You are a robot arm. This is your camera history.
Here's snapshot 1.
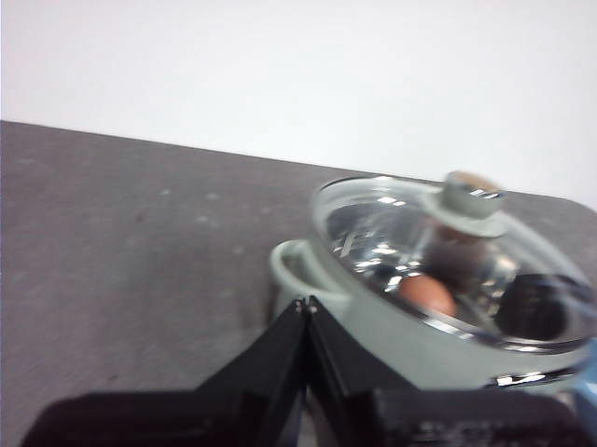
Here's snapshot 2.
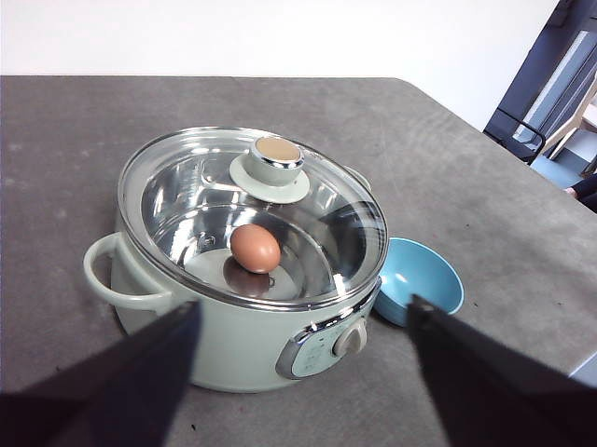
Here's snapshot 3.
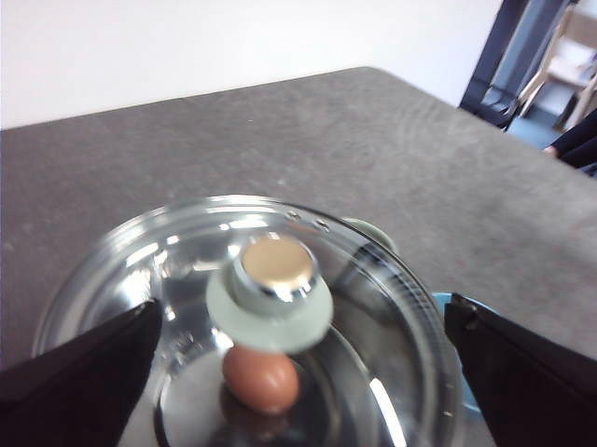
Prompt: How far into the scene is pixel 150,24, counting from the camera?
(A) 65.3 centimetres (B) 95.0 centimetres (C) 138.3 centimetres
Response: (A) 65.3 centimetres

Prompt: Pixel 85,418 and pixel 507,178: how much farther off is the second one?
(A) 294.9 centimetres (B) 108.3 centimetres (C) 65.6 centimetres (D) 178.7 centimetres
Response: (C) 65.6 centimetres

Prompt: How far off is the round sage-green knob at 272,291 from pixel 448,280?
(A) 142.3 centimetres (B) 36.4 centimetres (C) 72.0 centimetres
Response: (B) 36.4 centimetres

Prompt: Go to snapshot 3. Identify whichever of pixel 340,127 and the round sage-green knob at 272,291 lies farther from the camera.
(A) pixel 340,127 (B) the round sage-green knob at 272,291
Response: (A) pixel 340,127

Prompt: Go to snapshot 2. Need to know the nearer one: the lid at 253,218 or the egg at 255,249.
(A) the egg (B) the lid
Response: (A) the egg

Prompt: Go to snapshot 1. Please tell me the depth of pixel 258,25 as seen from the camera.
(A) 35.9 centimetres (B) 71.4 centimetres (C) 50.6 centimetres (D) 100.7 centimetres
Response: (B) 71.4 centimetres

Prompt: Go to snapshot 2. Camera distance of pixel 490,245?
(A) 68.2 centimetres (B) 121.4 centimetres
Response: (A) 68.2 centimetres

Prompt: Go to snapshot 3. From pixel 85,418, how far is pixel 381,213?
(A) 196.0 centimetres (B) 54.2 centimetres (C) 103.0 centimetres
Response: (B) 54.2 centimetres

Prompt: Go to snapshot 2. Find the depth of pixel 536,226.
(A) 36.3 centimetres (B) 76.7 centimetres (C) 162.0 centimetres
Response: (B) 76.7 centimetres

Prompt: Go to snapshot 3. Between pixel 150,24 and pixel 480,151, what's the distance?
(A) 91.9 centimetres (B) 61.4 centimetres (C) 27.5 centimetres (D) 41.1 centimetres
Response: (B) 61.4 centimetres

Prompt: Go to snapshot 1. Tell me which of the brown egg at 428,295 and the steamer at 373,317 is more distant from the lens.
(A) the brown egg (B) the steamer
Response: (A) the brown egg

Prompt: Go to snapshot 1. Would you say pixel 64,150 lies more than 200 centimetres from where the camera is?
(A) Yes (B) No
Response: (B) No

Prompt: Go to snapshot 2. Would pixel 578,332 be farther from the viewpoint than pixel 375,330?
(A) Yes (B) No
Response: (A) Yes

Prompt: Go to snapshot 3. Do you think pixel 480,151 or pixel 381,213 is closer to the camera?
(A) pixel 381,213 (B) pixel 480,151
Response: (A) pixel 381,213

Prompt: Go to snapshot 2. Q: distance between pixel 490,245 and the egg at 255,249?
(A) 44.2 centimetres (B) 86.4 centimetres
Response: (A) 44.2 centimetres

